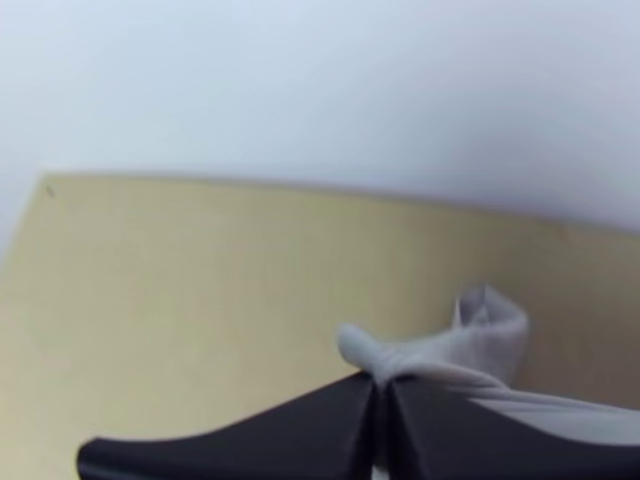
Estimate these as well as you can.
Can you tell if pixel <553, 154> is closer to the camera than pixel <582, 224>? True or false?
Answer: true
Give me the depth of pixel <115, 204>.
Answer: approx. 402 millimeters
Distance from pixel <398, 9> to pixel <459, 38>?
Answer: approx. 56 millimeters
camera to pixel <34, 205> distance pls
Answer: approx. 390 millimeters
For this image, determine the depth of pixel <398, 9>.
Answer: approx. 292 millimeters
Estimate, in the real 3D scene, the distance from pixel <115, 204> to pixel <582, 224>.
Answer: approx. 542 millimeters
